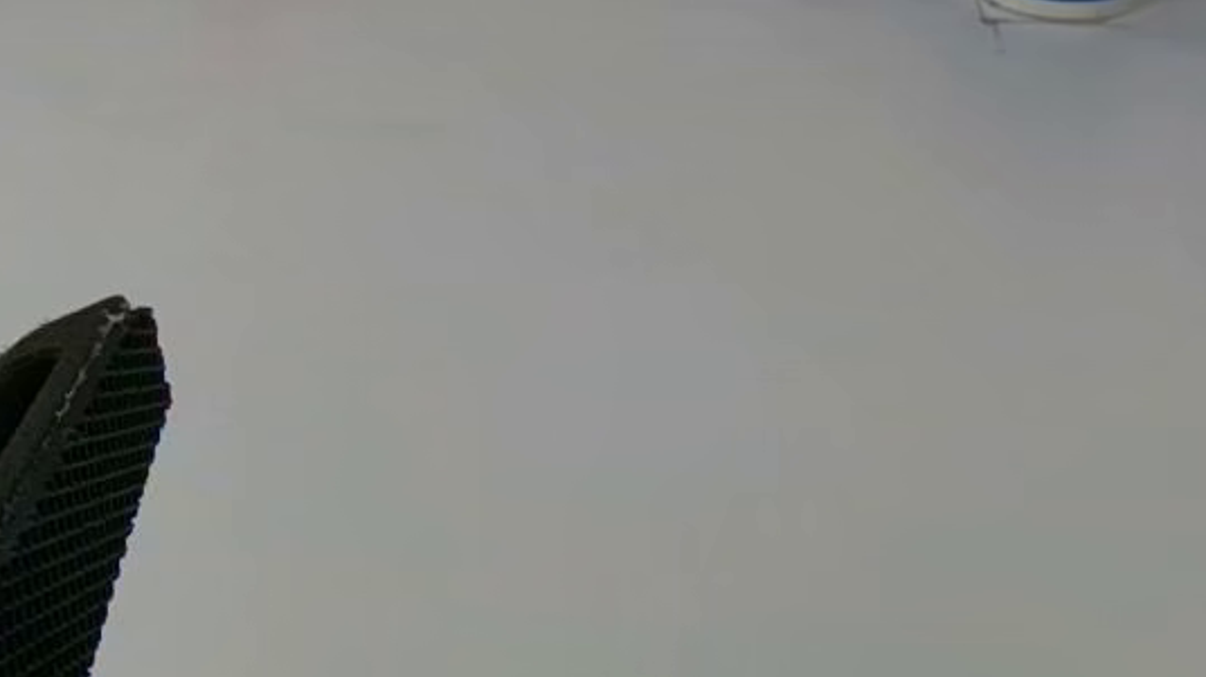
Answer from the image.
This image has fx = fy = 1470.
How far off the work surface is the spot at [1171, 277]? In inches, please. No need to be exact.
roughly 0 inches

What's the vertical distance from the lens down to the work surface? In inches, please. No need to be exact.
roughly 8 inches

